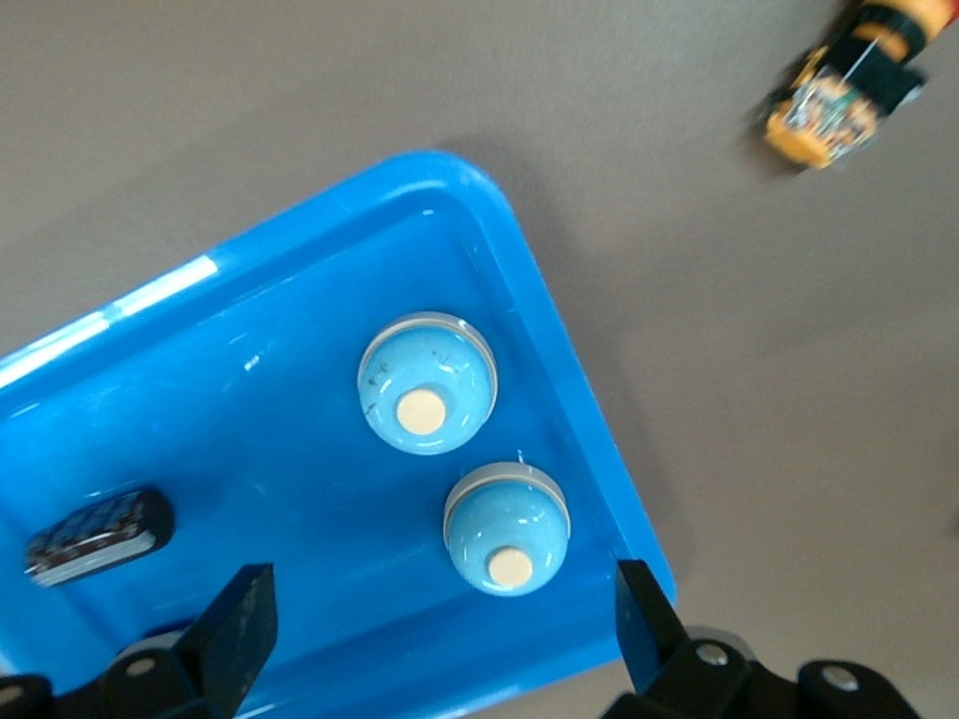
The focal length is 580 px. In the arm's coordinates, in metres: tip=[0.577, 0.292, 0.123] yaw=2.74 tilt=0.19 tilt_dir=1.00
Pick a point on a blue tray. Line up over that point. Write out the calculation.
Blue tray: at (204, 388)
Spot straight below the gripper: (462, 437)
Offset right in the image ≈ -0.127 m
Offset up in the image ≈ 0.011 m
Image right, in the arm's axes = (cos(yaw), sin(yaw)) = (cos(2.74), sin(2.74)) = (-0.920, 0.391)
Image up, in the arm's axes = (-sin(yaw), cos(yaw)) = (-0.391, -0.920)
Move = offset right × image right + offset up × image up = -0.127 × (-0.920, 0.391) + 0.011 × (-0.391, -0.920) = (0.113, -0.060) m
Target = tip + move = (0.577, 0.292) + (0.113, -0.060) = (0.690, 0.232) m
Length of the move = √(0.113² + (-0.060)²) = 0.128 m
Already lined up (within 0.02 m)? 0.128 ≥ 0.02, so no
